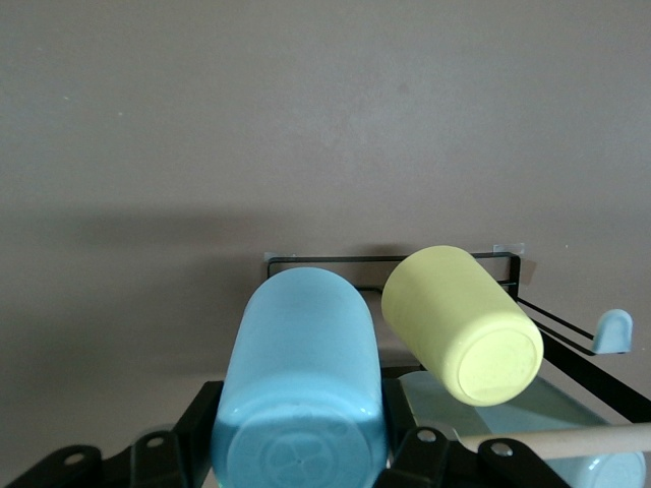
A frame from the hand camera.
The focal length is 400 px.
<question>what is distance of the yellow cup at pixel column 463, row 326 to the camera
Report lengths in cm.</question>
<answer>21 cm</answer>
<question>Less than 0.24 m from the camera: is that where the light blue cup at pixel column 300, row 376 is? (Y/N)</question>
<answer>Y</answer>
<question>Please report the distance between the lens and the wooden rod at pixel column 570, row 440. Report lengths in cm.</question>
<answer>20 cm</answer>
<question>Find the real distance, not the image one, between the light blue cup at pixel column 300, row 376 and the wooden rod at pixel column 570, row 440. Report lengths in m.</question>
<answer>0.17 m</answer>
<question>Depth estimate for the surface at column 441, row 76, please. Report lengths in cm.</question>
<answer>33 cm</answer>
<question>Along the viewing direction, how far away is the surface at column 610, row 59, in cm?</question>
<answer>35 cm</answer>
